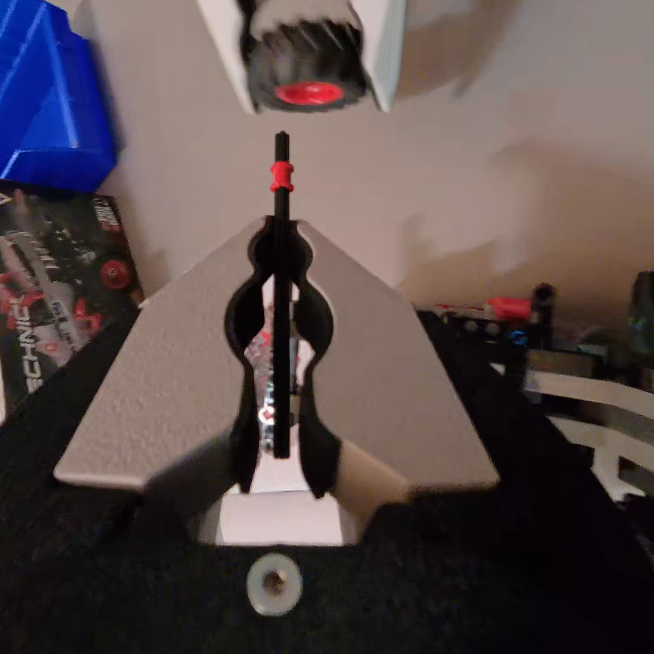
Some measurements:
Q1. Which of pixel (293, 124) and pixel (360, 639) is at the front, depth-wise?
A1. Pixel (360, 639)

Q2. Which is the more faraway one, pixel (257, 318) or pixel (52, 345)?
A2. Pixel (52, 345)

Q3. Does pixel (73, 580) lie beyond 11 cm of the camera? Answer yes or no.
A3. No

Q4. What's the depth to pixel (217, 470)? Round it.
A4. 7 cm

Q5. Next, the distance between pixel (255, 332) and pixel (293, 124). Round it.
A5. 26 cm

Q6. the depth at pixel (255, 332)? Round it.
A6. 11 cm

Q7. Pixel (257, 318) is how far from pixel (52, 345)? Round it.
A7. 32 cm

